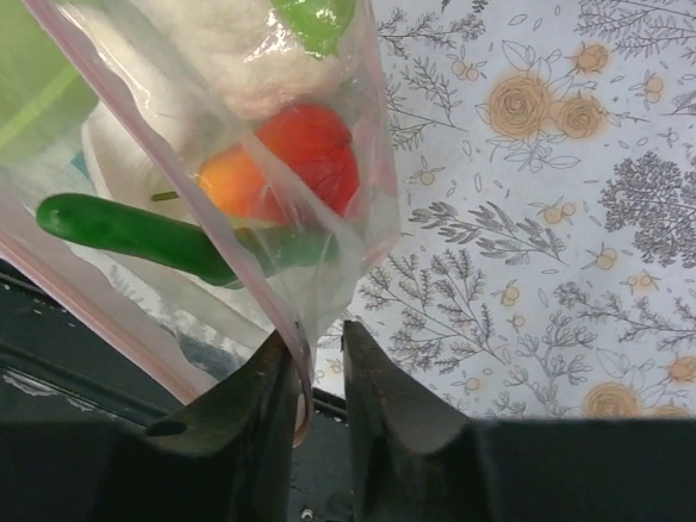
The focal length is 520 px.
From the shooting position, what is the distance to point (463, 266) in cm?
36.3

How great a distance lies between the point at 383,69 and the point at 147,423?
30.8 centimetres

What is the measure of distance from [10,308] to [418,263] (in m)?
0.309

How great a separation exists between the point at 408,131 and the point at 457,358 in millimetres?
162

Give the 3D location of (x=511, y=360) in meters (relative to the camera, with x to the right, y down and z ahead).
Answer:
(0.114, 0.070, 0.365)

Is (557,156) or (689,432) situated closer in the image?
(689,432)

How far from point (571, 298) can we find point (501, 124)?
0.129m

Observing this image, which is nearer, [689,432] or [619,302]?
[689,432]

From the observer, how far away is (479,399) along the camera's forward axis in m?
0.368

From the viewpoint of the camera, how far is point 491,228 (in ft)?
1.184

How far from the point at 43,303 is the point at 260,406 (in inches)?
14.27

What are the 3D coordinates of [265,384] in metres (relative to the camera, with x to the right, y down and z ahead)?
(-0.016, 0.023, 0.096)

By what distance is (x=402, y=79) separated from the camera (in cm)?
35.8

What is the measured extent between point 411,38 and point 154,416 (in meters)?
0.328

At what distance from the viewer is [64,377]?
377 millimetres

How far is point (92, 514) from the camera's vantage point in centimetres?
3.0

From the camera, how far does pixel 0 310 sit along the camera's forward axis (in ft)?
1.241

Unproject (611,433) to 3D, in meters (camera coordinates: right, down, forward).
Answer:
(0.018, 0.011, 0.035)

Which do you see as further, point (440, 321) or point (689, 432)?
point (440, 321)

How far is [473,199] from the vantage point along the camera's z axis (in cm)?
36.0

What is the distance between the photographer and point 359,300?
36.7 cm
